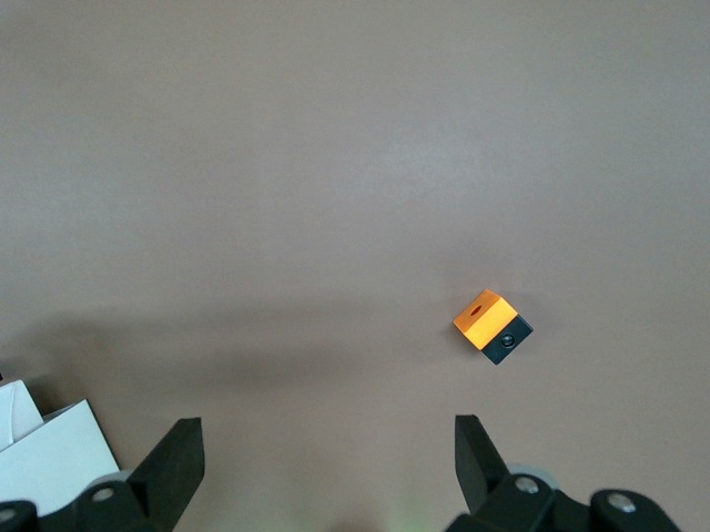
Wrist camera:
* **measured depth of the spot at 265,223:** 64.1 cm
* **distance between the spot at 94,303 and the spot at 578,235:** 74.2 cm
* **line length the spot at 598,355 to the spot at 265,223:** 54.4 cm
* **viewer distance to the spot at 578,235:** 63.3 cm
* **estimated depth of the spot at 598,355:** 65.2 cm
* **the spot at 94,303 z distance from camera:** 65.9 cm
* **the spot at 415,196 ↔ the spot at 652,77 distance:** 37.7 cm
